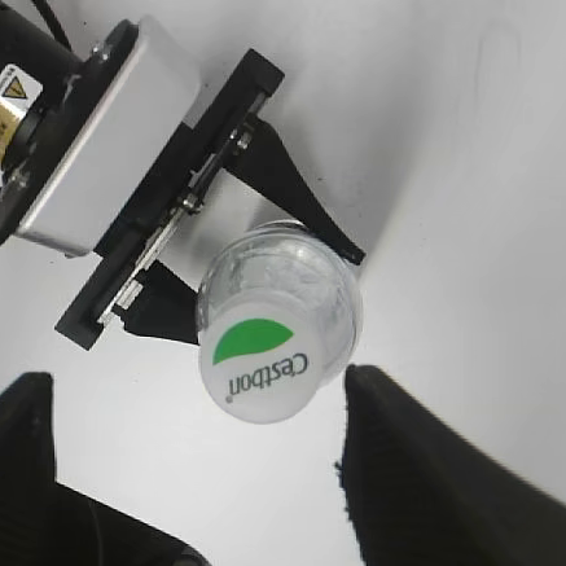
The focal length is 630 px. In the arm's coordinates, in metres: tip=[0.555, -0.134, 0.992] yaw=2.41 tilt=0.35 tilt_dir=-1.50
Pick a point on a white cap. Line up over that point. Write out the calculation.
White cap: at (260, 350)
Spot straight below the gripper: (231, 369)
Error right in the image ≈ 0.007 m
Error up in the image ≈ 0.005 m
Image right, in the arm's axes = (cos(yaw), sin(yaw)) = (cos(2.41), sin(2.41)) = (-0.744, 0.668)
Image up, in the arm's axes = (-sin(yaw), cos(yaw)) = (-0.668, -0.744)
Move = error right × image right + error up × image up = 0.007 × (-0.744, 0.668) + 0.005 × (-0.668, -0.744) = (-0.009, 0.001) m
Goal = tip + move = (0.555, -0.134) + (-0.009, 0.001) = (0.546, -0.133) m
Distance to move = √((-0.009)² + 0.001²) = 0.009 m
Already lined up (within 0.02 m)? 0.009 < 0.02, so yes
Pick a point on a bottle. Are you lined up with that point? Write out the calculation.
Bottle: at (277, 305)
Spot straight below the gripper: (231, 369)
Error right in the image ≈ 0.010 m
Error up in the image ≈ 0.014 m
Image right, in the arm's axes = (cos(yaw), sin(yaw)) = (cos(2.41), sin(2.41)) = (-0.744, 0.668)
Image up, in the arm's axes = (-sin(yaw), cos(yaw)) = (-0.668, -0.744)
Move = error right × image right + error up × image up = 0.010 × (-0.744, 0.668) + 0.014 × (-0.668, -0.744) = (-0.017, -0.004) m
Goal = tip + move = (0.555, -0.134) + (-0.017, -0.004) = (0.538, -0.138) m
Distance to move = √((-0.017)² + (-0.004)²) = 0.017 m
Lined up (within 0.02 m)? 0.017 < 0.02, so yes
